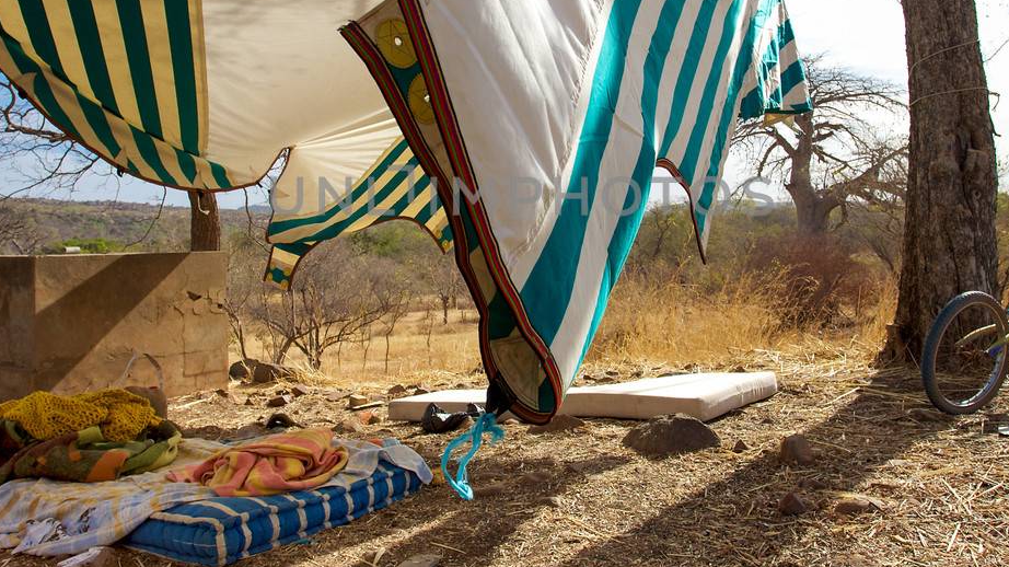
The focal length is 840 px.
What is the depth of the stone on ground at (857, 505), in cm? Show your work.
Edge pixels: (832, 503), (881, 507)
Physical size ~ 17.5 cm
Size in pixels = sqrt((881 - 832)**2 + (507 - 503)**2) = 49 px
Depth = focal length * physical size / size in pixels = 840 * 17.5 / 49 = 300.0 cm
